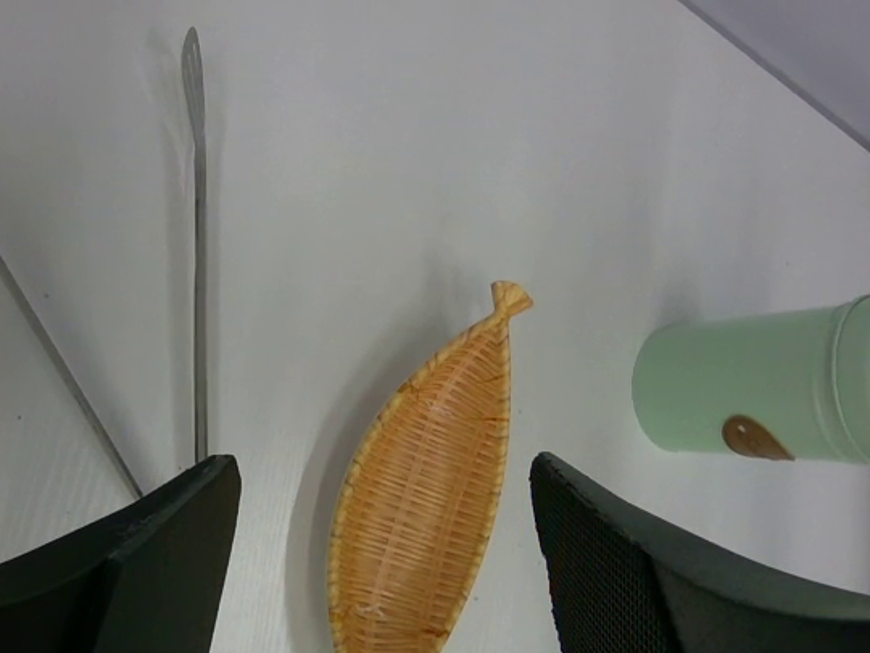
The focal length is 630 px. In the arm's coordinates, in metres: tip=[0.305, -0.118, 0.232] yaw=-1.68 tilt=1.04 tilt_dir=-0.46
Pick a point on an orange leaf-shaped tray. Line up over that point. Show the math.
Orange leaf-shaped tray: at (419, 500)
Where the gripper would land: (185, 451)
Error right in the image: about 0.145 m
Error up in the image: about -0.033 m
Image right, in the arm's axes = (cos(yaw), sin(yaw)) = (cos(-1.68), sin(-1.68)) = (-0.109, -0.994)
Image up, in the arm's axes = (-sin(yaw), cos(yaw)) = (0.994, -0.109)
Move = error right * image right + error up * image up = 0.145 * (-0.109, -0.994) + (-0.033) * (0.994, -0.109) = (-0.049, -0.141) m
New position = tip + move = (0.305, -0.118) + (-0.049, -0.141) = (0.256, -0.259) m
Length of the move = sqrt((-0.049)^2 + (-0.141)^2) = 0.149 m
Lined up already (within 0.02 m)? 0.149 >= 0.02, so no
